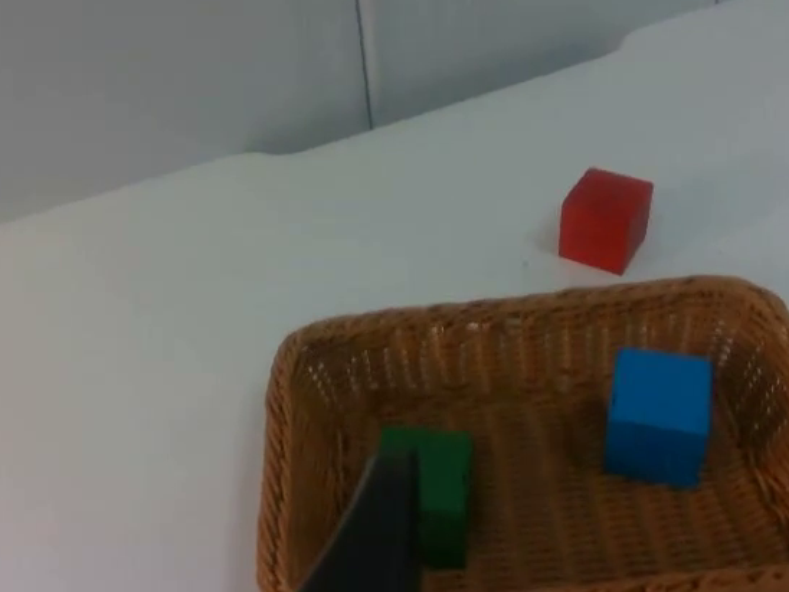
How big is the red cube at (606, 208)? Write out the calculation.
Physical span ≈ 6.8 cm
Endpoints: (592, 266), (615, 173)
Span in pixels = √((615 − 592)² + (266 − 173)²) = 96 px
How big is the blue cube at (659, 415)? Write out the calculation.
Physical span ≈ 7.0 cm
Endpoints: (650, 481), (668, 352)
Span in pixels = √((668 − 650)² + (481 − 352)²) = 130 px
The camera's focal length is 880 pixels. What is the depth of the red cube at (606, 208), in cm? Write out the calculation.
Distance = focal length × physical span / span in pixels = 880 × 6.8 / 96 = 62.3 cm
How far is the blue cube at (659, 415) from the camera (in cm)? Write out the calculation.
Distance = focal length × physical span / span in pixels = 880 × 7.0 / 130 = 47.4 cm
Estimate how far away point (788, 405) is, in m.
0.471
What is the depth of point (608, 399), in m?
0.530
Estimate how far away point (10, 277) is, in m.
0.680
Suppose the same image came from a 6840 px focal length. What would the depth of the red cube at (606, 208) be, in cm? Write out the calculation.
Distance = focal length × physical span / span in pixels = 6840 × 6.8 / 96 = 484.5 cm
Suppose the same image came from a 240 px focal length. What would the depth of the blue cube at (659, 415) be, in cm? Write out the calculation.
Distance = focal length × physical span / span in pixels = 240 × 7.0 / 130 = 12.9 cm
